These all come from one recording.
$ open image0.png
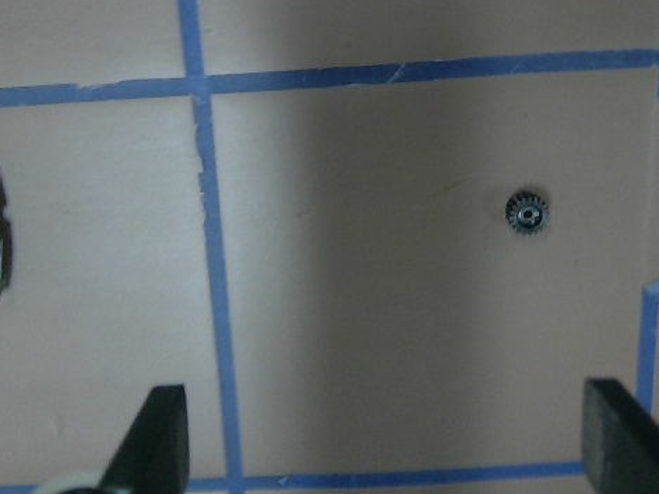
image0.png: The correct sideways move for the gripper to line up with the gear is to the right.
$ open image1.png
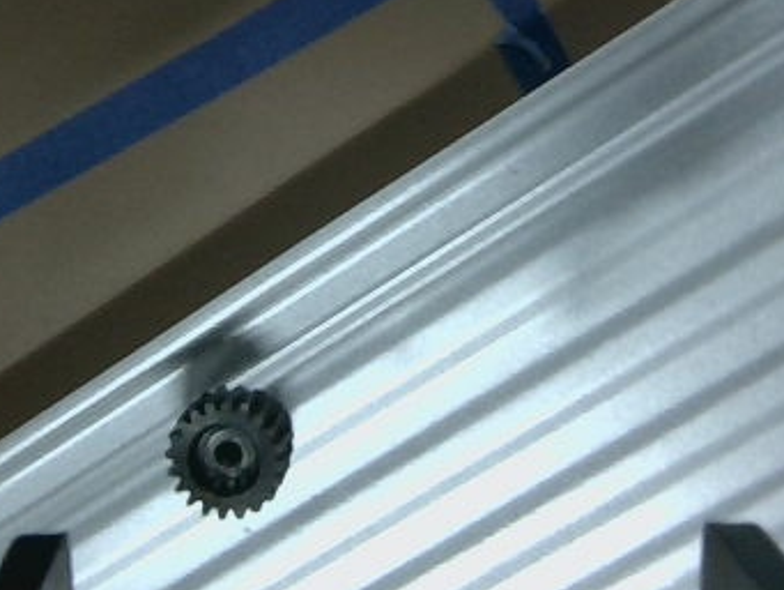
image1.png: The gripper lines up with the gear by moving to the left.
